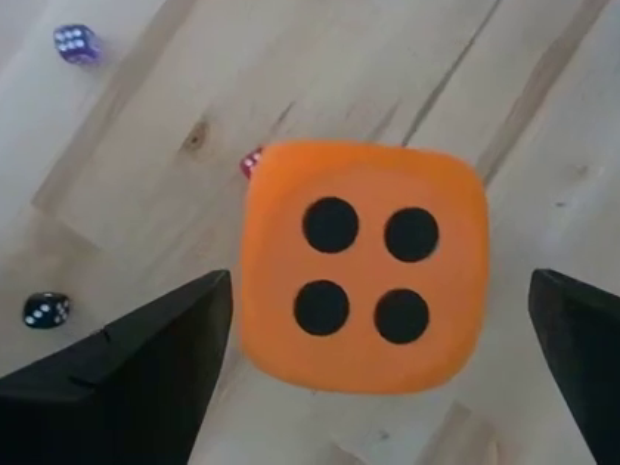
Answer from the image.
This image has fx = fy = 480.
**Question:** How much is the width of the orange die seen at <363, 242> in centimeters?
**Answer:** 7.6 cm

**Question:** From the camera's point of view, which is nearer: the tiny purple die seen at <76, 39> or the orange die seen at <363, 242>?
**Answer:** the orange die

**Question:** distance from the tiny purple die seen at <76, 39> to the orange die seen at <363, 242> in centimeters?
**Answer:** 16.0 cm

